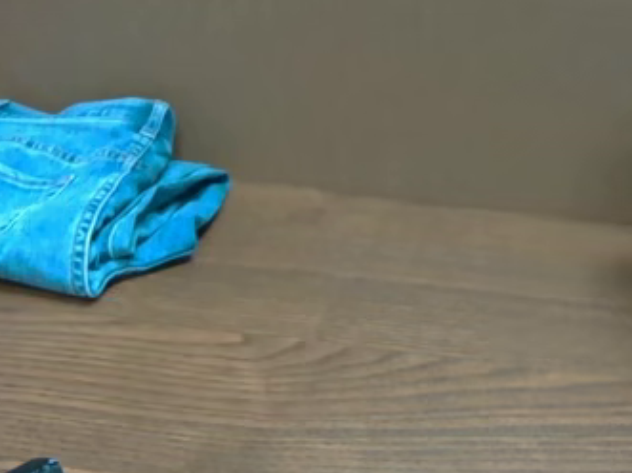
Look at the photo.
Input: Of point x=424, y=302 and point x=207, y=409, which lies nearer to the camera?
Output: Pretty sure it's point x=207, y=409.
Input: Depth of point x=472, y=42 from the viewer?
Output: 21.2 in.
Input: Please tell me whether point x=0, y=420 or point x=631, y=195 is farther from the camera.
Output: Point x=631, y=195 is farther.
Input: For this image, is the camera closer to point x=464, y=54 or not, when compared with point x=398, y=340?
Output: No.
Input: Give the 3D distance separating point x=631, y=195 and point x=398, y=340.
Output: Roughly 12.8 in.
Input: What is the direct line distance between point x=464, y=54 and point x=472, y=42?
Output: Just about 0.4 in.
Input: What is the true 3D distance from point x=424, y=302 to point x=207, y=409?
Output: Around 7.3 in, point to point.
